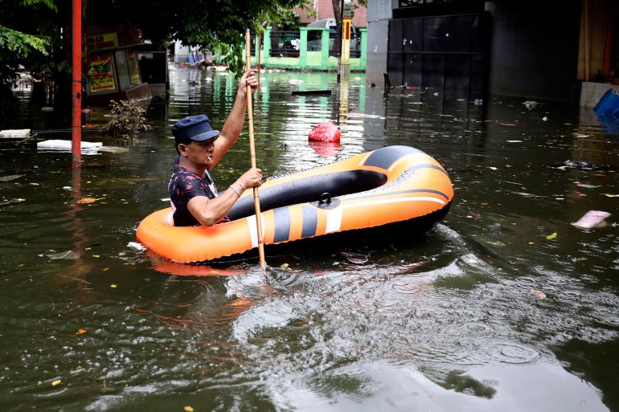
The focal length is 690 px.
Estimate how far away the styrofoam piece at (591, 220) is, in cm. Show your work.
Endpoints: (572, 225), (610, 214)
Real span ≈ 33.7 cm
Span in pixels = √((610 − 572)² + (225 − 214)²) = 40 px
Depth = focal length × real span / span in pixels = 690 × 33.7 / 40 = 581.3 cm
